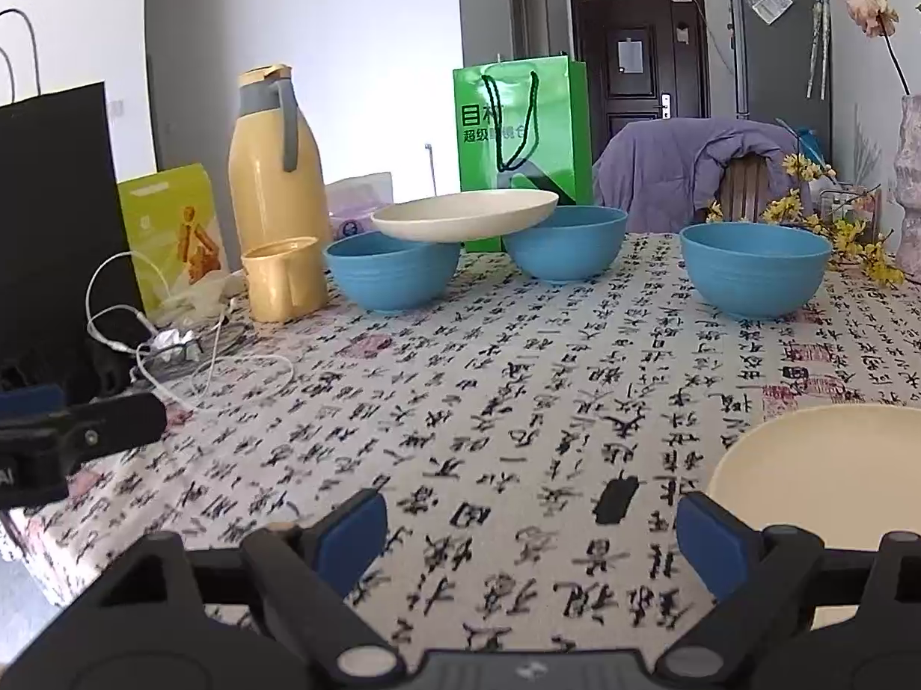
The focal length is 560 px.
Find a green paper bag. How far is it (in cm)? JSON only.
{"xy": [521, 113], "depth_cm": 68.1}
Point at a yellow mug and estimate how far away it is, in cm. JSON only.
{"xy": [284, 271], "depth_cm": 53.8}
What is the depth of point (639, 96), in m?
4.476
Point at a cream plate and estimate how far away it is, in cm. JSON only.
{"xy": [447, 224], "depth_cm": 47.9}
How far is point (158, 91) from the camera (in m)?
3.298
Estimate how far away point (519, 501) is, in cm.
27.8
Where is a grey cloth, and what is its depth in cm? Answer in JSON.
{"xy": [658, 170], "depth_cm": 126.6}
